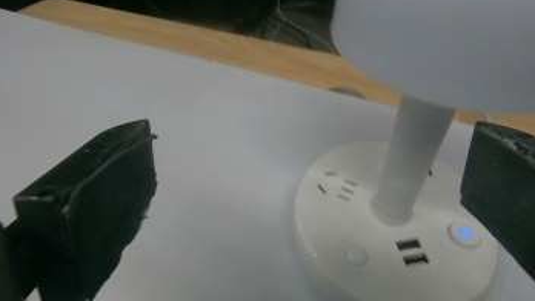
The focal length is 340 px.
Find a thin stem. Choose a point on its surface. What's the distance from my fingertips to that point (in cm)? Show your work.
Where the fingertips would meet: at (299, 135), depth ≈ 11.2 cm
Thin stem: at (412, 155), depth ≈ 15.4 cm
Ahead = object depth − fingertip depth = 15.4 − 11.2 = 4.2 cm
Right of the fingertips ≈ 5.5 cm
Down from the fingertips ≈ 1.2 cm
Straight-line distance = √(ahead² + right² + down²) = √(4.2² + 5.5² + 1.2²) = 7.0 cm
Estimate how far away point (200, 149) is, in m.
0.28
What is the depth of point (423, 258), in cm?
17.5
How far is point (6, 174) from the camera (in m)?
0.26
